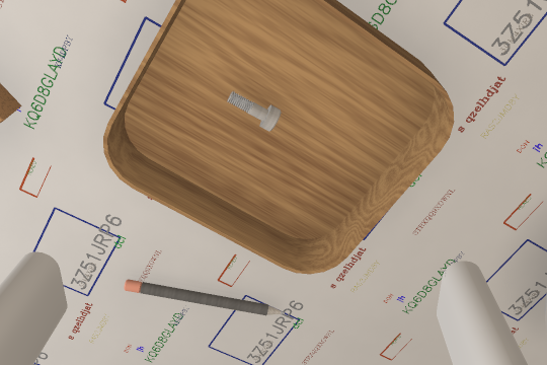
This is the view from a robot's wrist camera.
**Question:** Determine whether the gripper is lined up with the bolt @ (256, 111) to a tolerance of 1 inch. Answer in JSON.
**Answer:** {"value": false}

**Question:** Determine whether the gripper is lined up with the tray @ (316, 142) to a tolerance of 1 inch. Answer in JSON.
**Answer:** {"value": false}

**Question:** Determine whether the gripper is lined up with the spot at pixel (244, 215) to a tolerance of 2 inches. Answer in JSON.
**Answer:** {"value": false}

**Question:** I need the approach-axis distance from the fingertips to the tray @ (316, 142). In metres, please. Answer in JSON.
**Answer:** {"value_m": 0.235}

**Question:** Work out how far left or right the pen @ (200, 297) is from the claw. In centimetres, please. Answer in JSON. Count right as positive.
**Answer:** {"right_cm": -6.7}

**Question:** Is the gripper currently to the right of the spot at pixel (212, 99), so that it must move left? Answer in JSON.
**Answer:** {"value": true}

